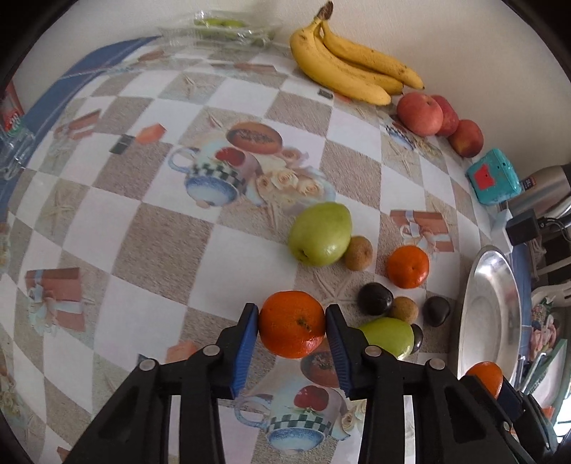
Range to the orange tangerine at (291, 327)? 11.0 cm.
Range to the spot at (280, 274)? 15.4 cm.
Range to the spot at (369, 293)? 15.0 cm.
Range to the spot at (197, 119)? 17.4 cm.
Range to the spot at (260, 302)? 14.5 cm.
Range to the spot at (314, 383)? 13.6 cm.
